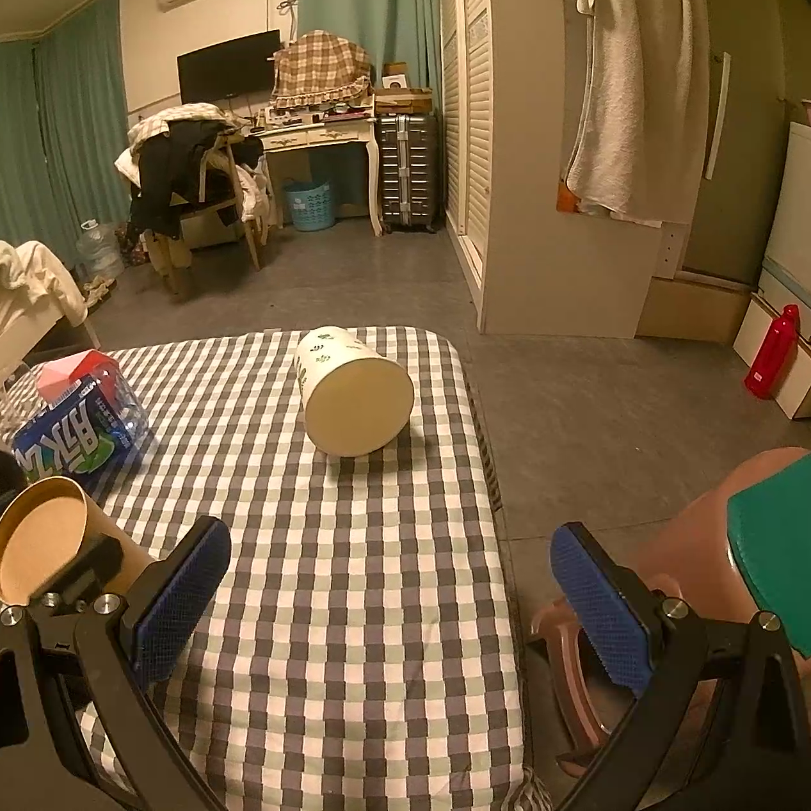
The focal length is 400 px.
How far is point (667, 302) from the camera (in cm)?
119.2
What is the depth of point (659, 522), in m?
0.77
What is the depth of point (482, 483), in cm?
24.7
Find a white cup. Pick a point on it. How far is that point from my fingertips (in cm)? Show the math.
Where the fingertips would meet: pixel (395, 517), depth: about 12.9 cm
White cup: pixel (354, 396), depth: about 24.1 cm
Forward = object depth - fingertip depth = 24.1 - 12.9 = 11.2 cm
Right of the fingertips: about -2.4 cm
Down from the fingertips: about -4.4 cm
Total distance = sqrt(forward^2 + right^2 + down^2) = sqrt(11.2^2 + (-2.4)^2 + (-4.4)^2) = 12.3 cm
